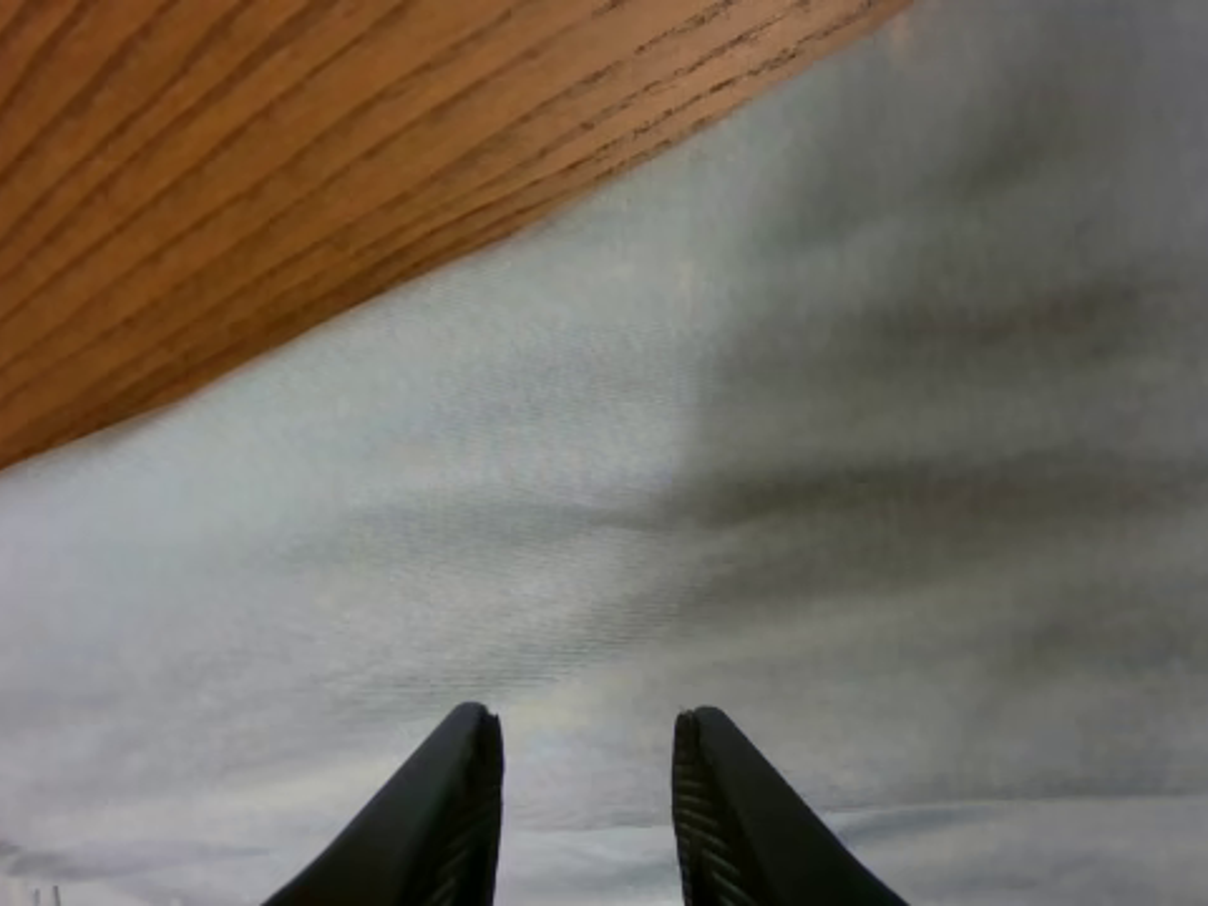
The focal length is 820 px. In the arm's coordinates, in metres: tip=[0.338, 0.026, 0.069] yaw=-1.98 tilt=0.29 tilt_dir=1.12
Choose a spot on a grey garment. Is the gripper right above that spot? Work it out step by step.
Grey garment: at (869, 449)
Where the gripper would land: (695, 475)
Error right in the image ≈ 0.031 m
Error up in the image ≈ 0.010 m
Image right, in the arm's axes = (cos(yaw), sin(yaw)) = (cos(-1.98), sin(-1.98)) = (-0.398, -0.917)
Image up, in the arm's axes = (-sin(yaw), cos(yaw)) = (0.917, -0.398)
Move = error right × image right + error up × image up = 0.031 × (-0.398, -0.917) + 0.010 × (0.917, -0.398) = (-0.003, -0.032) m
Goal = tip + move = (0.338, 0.026) + (-0.003, -0.032) = (0.335, -0.006) m
Distance to move = √((-0.003)² + (-0.032)²) = 0.032 m
Lined up (within 0.02 m)? 0.032 ≥ 0.02, so no
